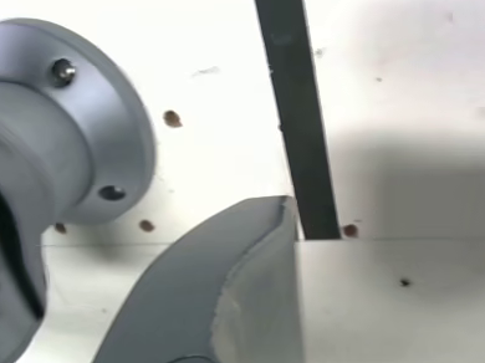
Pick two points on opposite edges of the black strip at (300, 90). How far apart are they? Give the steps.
Real size ≈ 1.8 cm
Opposite edges: (275, 95), (316, 88)
Apparent size = √((316 − 275)² + (95 − 88)²) = 42 px
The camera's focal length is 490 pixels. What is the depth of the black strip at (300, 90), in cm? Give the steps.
Depth = focal length × real size ÷ apparent size = 490 × 1.8 ÷ 42 = 21.0 cm
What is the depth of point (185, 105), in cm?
22.6
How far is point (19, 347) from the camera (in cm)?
18.7
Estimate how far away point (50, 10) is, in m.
0.212
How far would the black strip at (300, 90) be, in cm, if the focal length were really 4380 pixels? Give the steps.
Depth = focal length × real size ÷ apparent size = 4380 × 1.8 ÷ 42 = 187.7 cm
